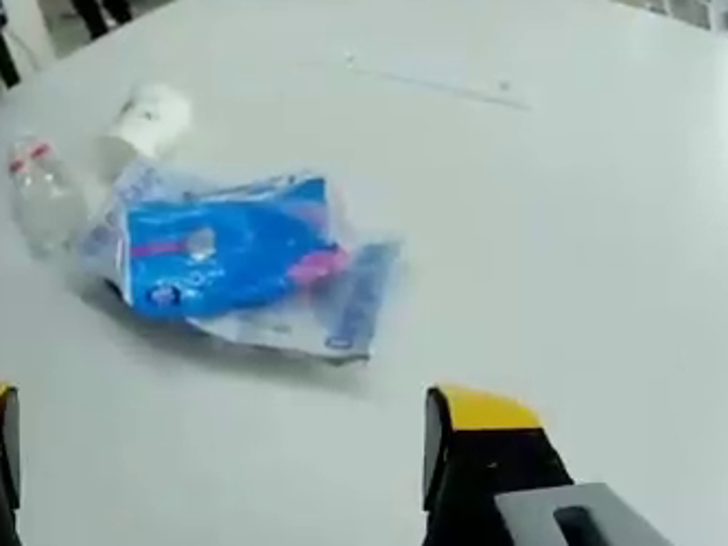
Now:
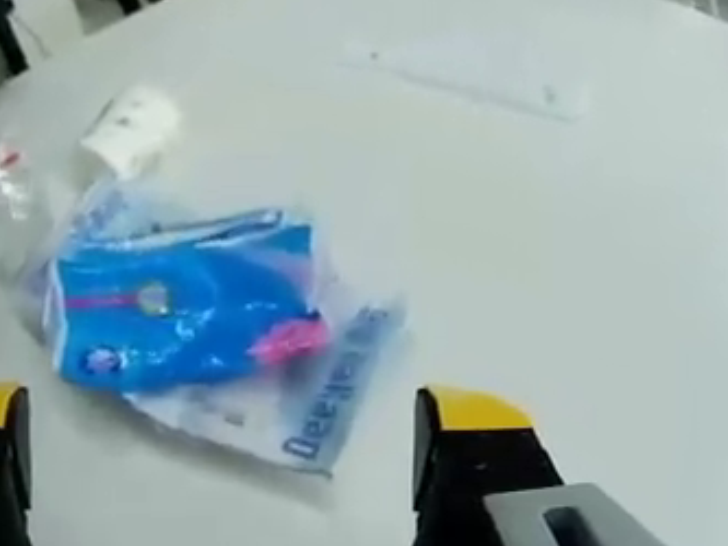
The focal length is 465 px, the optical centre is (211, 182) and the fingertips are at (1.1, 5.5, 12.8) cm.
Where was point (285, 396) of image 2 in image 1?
[319, 310]
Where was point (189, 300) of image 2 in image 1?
[231, 243]
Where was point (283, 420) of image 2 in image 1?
[321, 325]
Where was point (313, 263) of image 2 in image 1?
[328, 208]
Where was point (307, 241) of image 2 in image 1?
[322, 191]
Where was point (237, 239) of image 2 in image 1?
[264, 194]
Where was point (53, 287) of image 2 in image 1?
[121, 235]
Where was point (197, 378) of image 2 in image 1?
[244, 303]
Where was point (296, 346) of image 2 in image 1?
[322, 270]
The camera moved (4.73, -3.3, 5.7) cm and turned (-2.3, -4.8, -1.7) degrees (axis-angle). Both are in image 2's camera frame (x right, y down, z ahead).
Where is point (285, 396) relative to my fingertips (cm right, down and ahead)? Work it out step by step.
Match in image 1: (319, 310)
Lens distortion: too large to triangulate
Depth ~ 19.3 cm
Right of the camera ~ 3.4 cm
Down from the camera ~ 9.7 cm
Offset = (right, down, depth) - fingertips = (3.4, 9.7, 19.3) - (1.1, 5.5, 12.8) = (2.3, 4.2, 6.5) cm
Between the fingers? no
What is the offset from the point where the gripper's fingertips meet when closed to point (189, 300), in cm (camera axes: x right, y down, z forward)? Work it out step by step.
Match in image 1: (231, 243)
Lens distortion: small
With the camera's turn undone = (231, 243) rotated by (2.3, 4.8, 1.7) degrees = (269, 226)
Shift in x = 269 - 189 = 80 px
Pixels from centre = 269 - 211 = 58 px
Depth = (focal length * move right - pixels from centre * move ahead) / shift = (465 * 4.73 - 58 * 5.7) / 80 = (2199.45 - 330.6) / 80 = 1868.85 / 80 = 23.4 cm
Right of the camera ~ -1.1 cm
Down from the camera ~ 6.1 cm
Offset = (right, down, depth) - fingertips = (-1.1, 6.1, 23.4) - (1.1, 5.5, 12.8) = (-2.2, 0.6, 10.6) cm
Between the fingers? no
